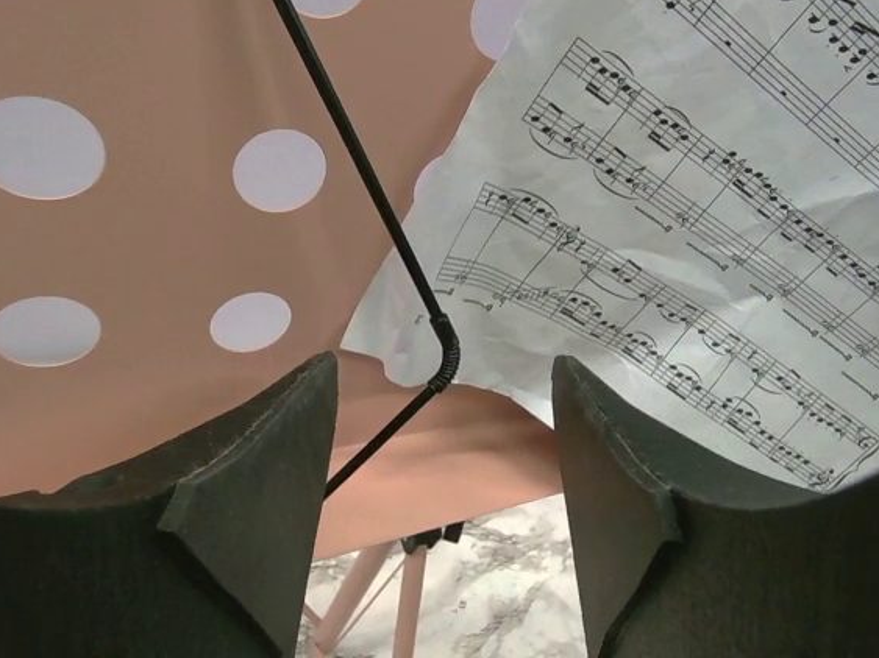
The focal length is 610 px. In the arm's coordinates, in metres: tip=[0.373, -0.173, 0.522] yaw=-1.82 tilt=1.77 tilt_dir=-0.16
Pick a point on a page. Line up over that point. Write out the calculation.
Page: at (690, 194)
Going straight down, the gripper lands at: (366, 519)
Error right in the picture ≈ 0.055 m
Error up in the picture ≈ 0.046 m
Picture right, in the arm's axes = (cos(yaw), sin(yaw)) = (cos(-1.82), sin(-1.82)) = (-0.247, -0.969)
Picture up, in the arm's axes = (-sin(yaw), cos(yaw)) = (0.969, -0.247)
Move = error right × picture right + error up × picture up = 0.055 × (-0.247, -0.969) + 0.046 × (0.969, -0.247) = (0.031, -0.065) m
Target = tip + move = (0.373, -0.173) + (0.031, -0.065) = (0.404, -0.238) m
Distance to move = √(0.031² + (-0.065)²) = 0.072 m
Lined up before the move (within 0.02 m)? 0.072 ≥ 0.02, so no
